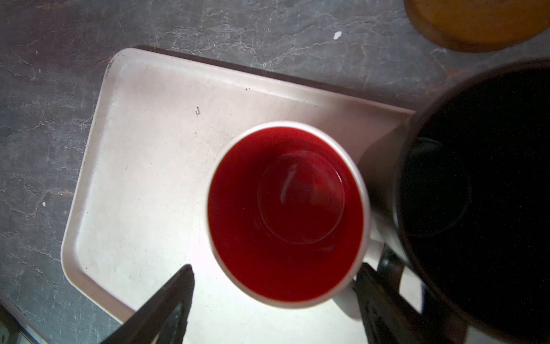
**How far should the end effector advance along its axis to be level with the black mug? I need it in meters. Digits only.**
0.057

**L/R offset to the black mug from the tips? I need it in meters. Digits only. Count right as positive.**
0.128

